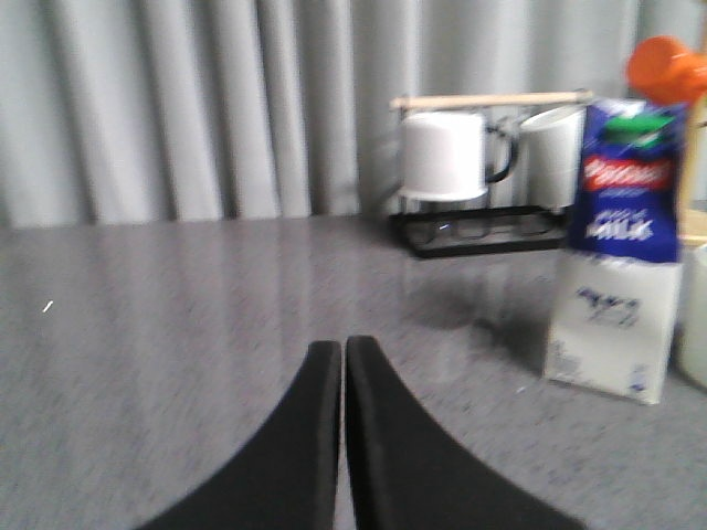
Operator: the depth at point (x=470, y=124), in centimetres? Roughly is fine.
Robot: 57 centimetres.
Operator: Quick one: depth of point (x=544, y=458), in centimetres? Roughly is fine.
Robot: 33 centimetres.
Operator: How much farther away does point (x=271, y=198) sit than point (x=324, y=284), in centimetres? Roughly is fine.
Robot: 20 centimetres.
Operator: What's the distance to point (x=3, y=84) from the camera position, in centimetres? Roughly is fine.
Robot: 68 centimetres.
